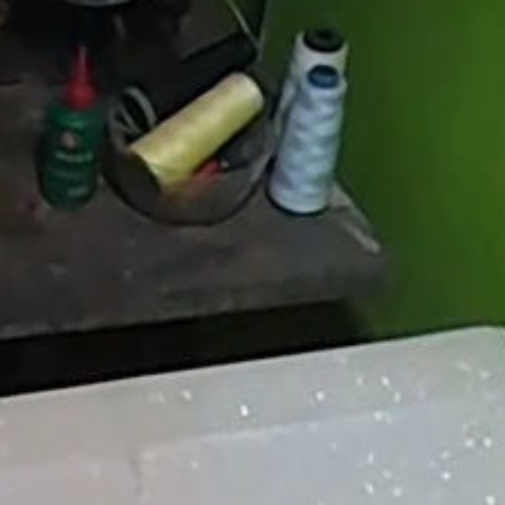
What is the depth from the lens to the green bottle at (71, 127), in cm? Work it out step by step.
Edges: (82, 46), (61, 208)
Real size across the view ≈ 11.7 cm
Size in the image = √((82 - 61)² + (208 - 46)²) = 163 px
Focal length ≈ 1330 px
Distance = focal length · real size / size in the image = 1330 · 11.7 / 163 = 95.5 cm
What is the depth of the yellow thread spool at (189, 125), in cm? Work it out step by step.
Edges: (147, 169), (260, 89)
Real size across the view ≈ 10.2 cm
Size in the image = √((260 - 147)² + (169 - 89)²) = 138 px
Distance = focal length · real size / size in the image = 1330 · 10.2 / 138 = 98.3 cm
